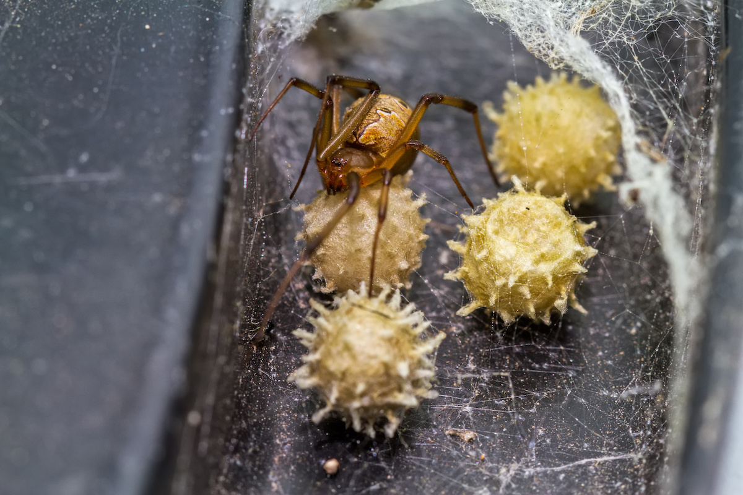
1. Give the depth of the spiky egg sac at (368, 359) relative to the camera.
Approximately 2.6 inches.
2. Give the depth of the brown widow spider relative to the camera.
Approximately 3.4 inches.
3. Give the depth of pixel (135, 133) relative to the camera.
Approximately 2.6 inches.
